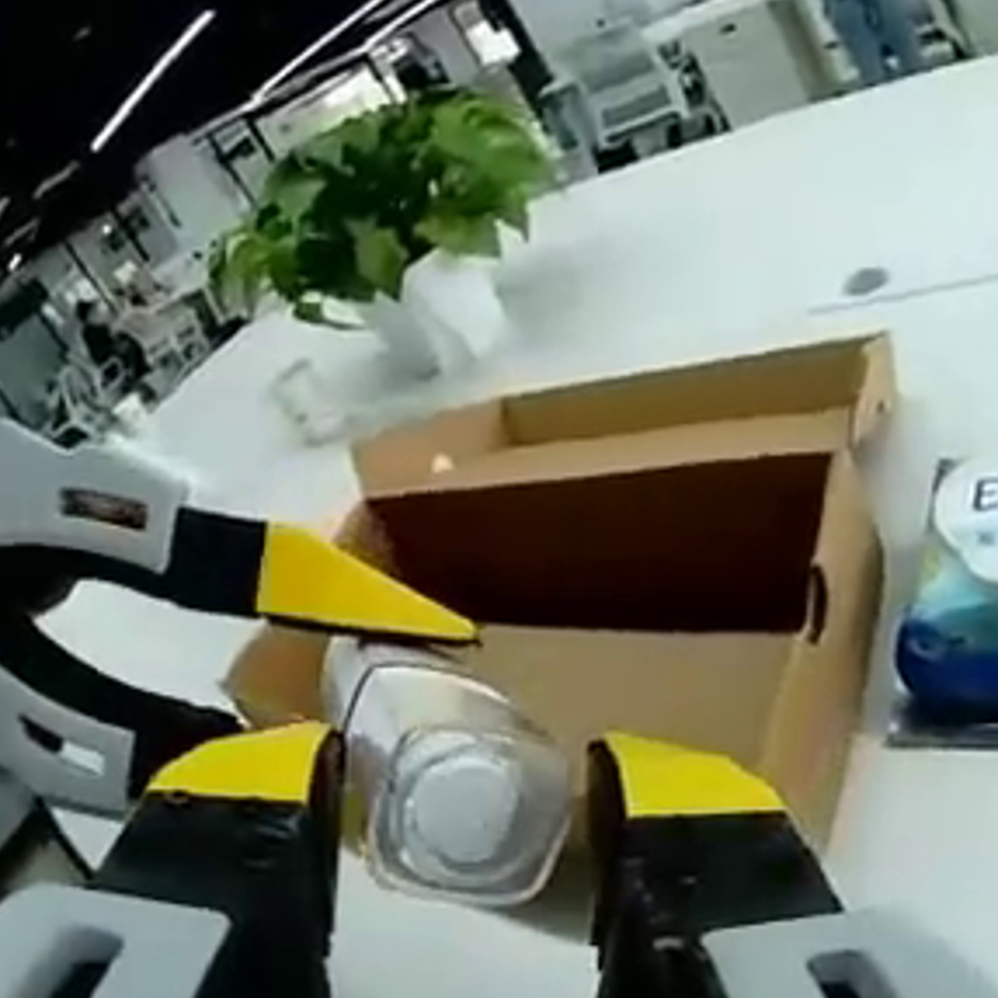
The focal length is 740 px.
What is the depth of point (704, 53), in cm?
281.6
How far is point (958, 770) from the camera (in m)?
0.20
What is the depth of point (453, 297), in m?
0.79
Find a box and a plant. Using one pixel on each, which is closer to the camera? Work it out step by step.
Box: pixel (658, 544), depth ≈ 33.6 cm
Plant: pixel (412, 179), depth ≈ 71.1 cm
Comparison: 33.6 < 71.1
Closer to the camera: box
